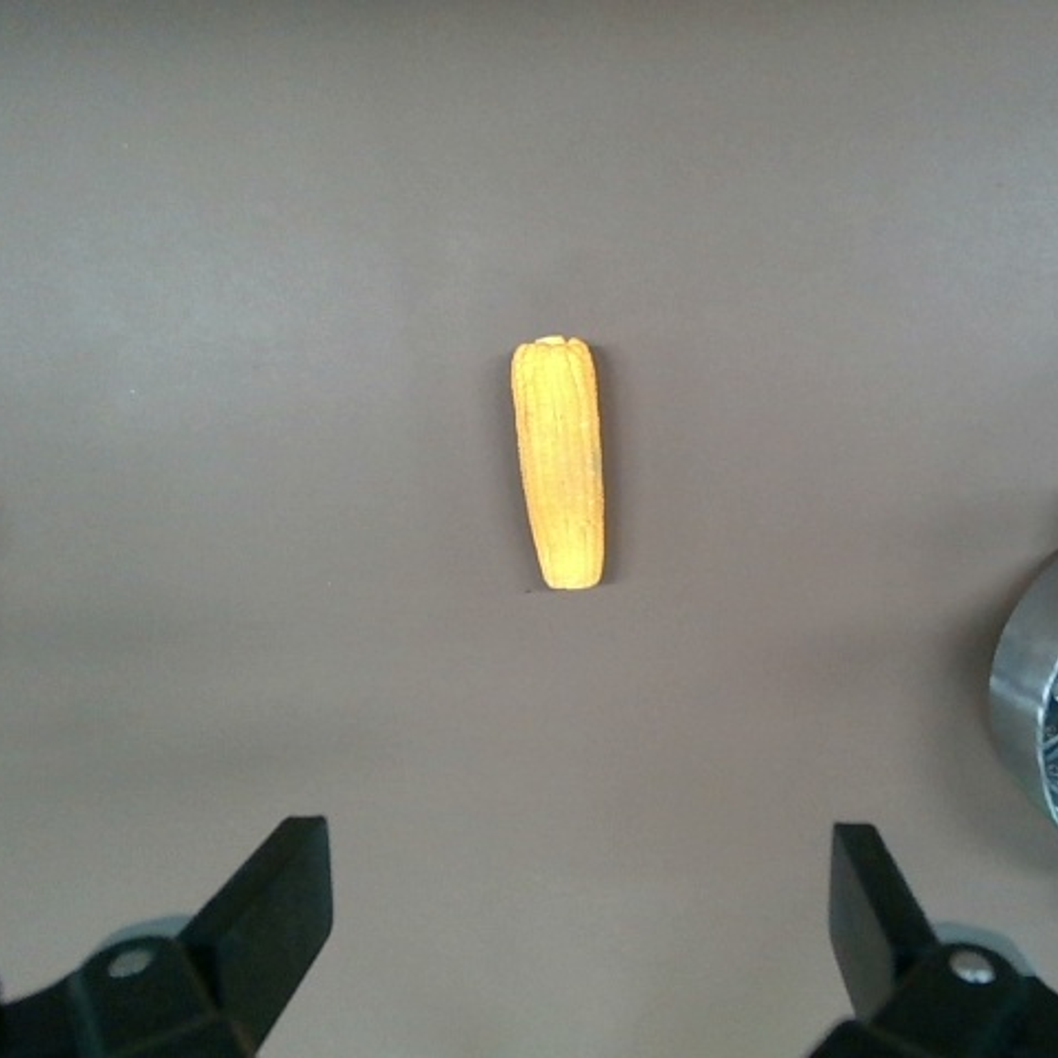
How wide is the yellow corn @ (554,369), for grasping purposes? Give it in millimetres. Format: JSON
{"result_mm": 48}
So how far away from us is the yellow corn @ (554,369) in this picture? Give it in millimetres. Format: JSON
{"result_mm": 498}
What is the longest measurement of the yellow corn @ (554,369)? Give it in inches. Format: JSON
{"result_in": 6.0}
